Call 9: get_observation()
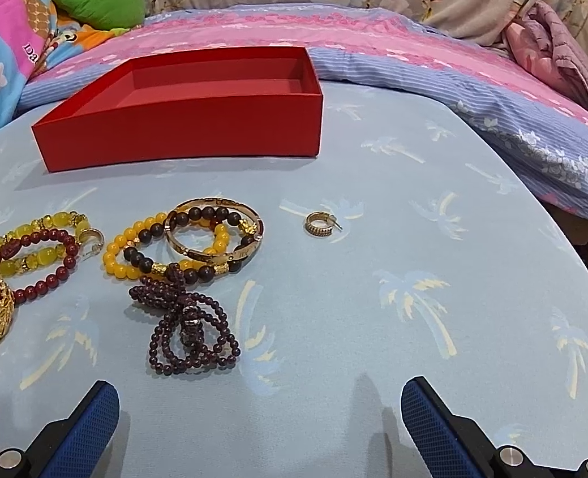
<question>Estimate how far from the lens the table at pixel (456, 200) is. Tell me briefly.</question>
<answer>Maybe 23.7 cm.</answer>
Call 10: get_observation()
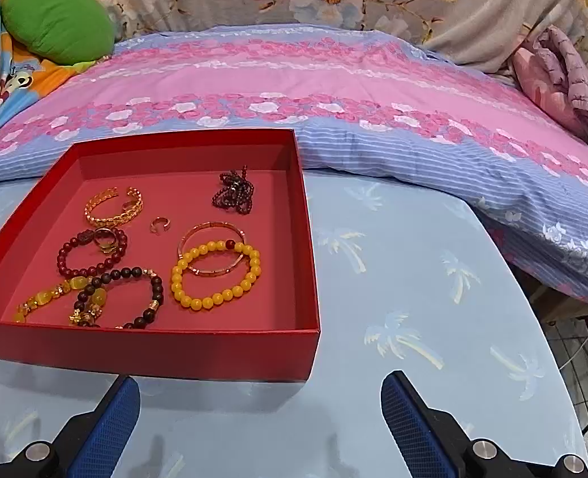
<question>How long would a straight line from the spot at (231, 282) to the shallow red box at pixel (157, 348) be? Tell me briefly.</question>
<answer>9.2 cm</answer>
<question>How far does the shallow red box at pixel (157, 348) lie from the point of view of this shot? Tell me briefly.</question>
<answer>That's 16.0 cm.</answer>
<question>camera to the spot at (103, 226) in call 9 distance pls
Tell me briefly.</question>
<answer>20.2 cm or so.</answer>
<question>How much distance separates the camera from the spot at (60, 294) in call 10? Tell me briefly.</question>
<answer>It's roughly 22.2 cm from the lens.</answer>
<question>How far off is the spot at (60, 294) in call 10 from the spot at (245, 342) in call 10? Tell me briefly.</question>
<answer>I get 16.7 cm.</answer>
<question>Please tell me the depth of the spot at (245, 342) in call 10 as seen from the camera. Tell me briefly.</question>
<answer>Roughly 15.9 cm from the viewpoint.</answer>
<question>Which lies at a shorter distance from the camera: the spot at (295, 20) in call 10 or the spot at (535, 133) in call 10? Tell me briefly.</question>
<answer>The spot at (535, 133) in call 10.</answer>
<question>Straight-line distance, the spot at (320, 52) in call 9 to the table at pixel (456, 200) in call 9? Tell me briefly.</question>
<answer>Around 31.7 cm.</answer>
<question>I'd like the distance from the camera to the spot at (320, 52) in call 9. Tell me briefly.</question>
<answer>The depth is 43.9 cm.</answer>
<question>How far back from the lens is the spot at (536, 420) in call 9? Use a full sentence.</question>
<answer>The camera is 11.5 cm from the spot at (536, 420) in call 9.</answer>
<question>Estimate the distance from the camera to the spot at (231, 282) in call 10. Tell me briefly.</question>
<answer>About 24.5 cm.</answer>
